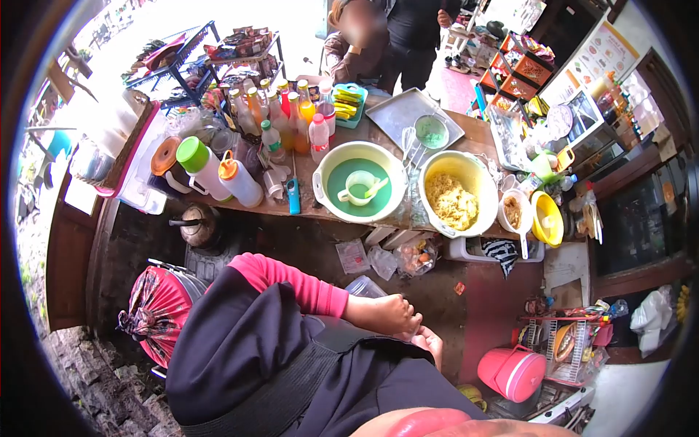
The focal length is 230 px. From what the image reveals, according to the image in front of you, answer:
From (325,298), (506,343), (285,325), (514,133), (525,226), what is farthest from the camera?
(506,343)

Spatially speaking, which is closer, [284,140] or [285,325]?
[285,325]

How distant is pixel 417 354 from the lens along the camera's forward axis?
0.852 feet

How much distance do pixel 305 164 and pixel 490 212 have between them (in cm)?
67.1

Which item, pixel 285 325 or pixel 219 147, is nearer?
pixel 285 325

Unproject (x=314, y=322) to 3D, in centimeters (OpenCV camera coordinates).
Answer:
(-5.5, 13.6, 24.6)

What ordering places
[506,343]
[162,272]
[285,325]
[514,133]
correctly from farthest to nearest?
[506,343]
[514,133]
[162,272]
[285,325]

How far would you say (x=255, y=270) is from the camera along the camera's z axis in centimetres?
28.9

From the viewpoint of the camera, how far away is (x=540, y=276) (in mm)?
1495

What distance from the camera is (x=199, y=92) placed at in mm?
563

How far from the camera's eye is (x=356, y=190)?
0.70 m

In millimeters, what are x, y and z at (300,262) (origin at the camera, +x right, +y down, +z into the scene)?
(-369, 322, 1354)

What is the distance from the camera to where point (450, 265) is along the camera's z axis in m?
1.41

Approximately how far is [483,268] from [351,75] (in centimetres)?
147.8

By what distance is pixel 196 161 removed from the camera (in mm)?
487

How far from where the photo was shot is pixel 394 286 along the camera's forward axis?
137.6 centimetres

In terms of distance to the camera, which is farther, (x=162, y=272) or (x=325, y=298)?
(x=162, y=272)

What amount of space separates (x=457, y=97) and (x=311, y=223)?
1.82 meters

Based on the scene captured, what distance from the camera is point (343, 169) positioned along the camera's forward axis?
749mm

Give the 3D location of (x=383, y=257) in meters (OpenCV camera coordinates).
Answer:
(0.149, 0.289, 1.376)

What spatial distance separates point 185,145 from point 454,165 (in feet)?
2.98

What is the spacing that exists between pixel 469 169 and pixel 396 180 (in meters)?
0.30

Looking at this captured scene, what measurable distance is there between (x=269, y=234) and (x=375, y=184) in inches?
36.44
